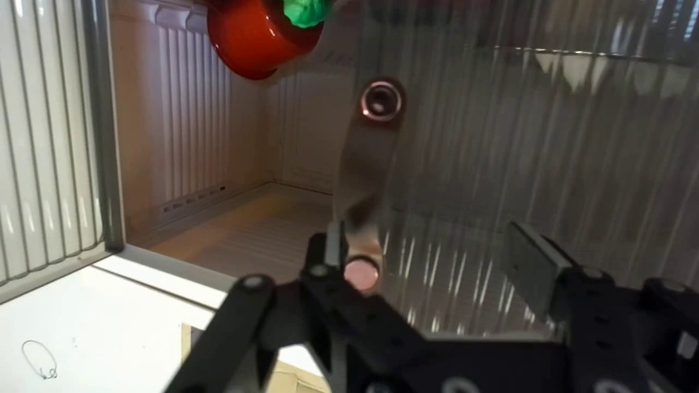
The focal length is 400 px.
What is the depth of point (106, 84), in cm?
28.5
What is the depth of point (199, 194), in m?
0.448
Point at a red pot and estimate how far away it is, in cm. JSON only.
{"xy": [256, 38], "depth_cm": 37.9}
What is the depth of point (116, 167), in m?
0.304
